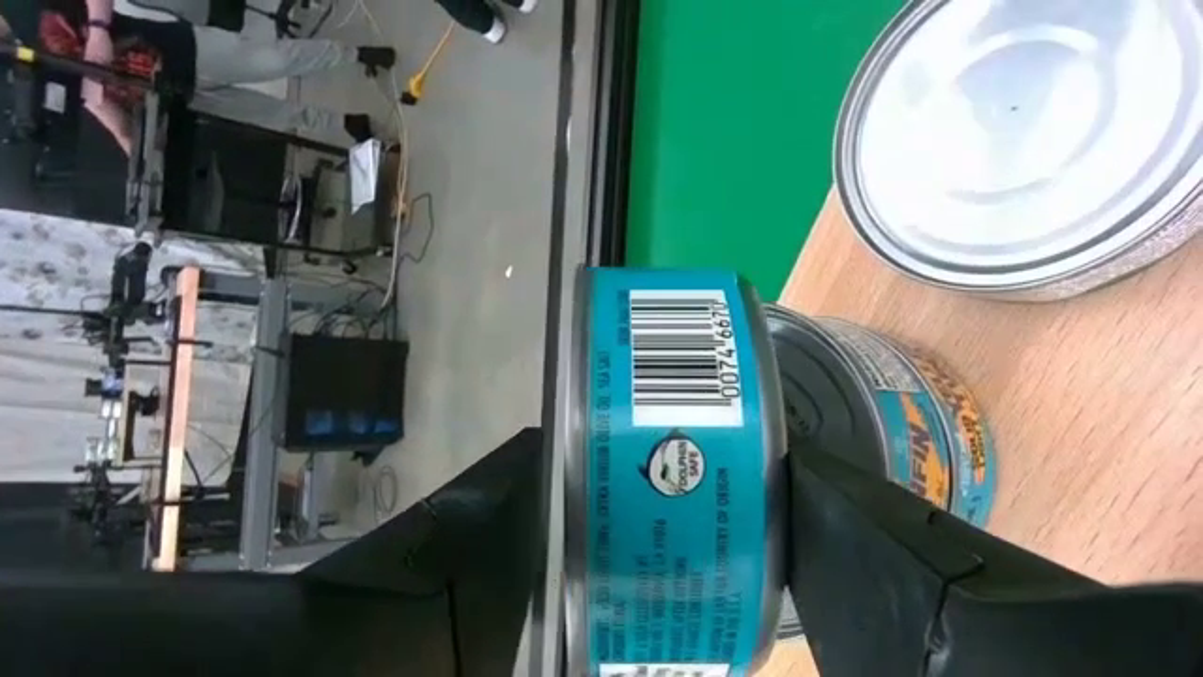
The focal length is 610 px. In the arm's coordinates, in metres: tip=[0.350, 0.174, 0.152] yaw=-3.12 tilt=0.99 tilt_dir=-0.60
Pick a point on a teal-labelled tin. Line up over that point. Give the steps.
Teal-labelled tin: at (670, 491)
Where the gripper would land: (883, 444)
Offset right in the picture ~ 0.016 m (as if seen from straight overhead; perspective puts the point's pixel left of the landing spot)
Offset up in the picture ~ -0.006 m
Picture right, in the arm's axes = (cos(yaw), sin(yaw)) = (cos(-3.12), sin(-3.12)) = (-1.000, -0.022)
Picture up, in the arm's axes = (-sin(yaw), cos(yaw)) = (0.022, -1.000)
Move = offset right * picture right + offset up * picture up = 0.016 * (-1.000, -0.022) + (-0.006) * (0.022, -1.000) = (-0.016, 0.006) m
New position = tip + move = (0.350, 0.174) + (-0.016, 0.006) = (0.334, 0.180) m
Length of the move = sqrt((-0.016)**2 + 0.006**2) = 0.017 m
Lined up already (within 0.02 m)? 0.017 < 0.02, so yes
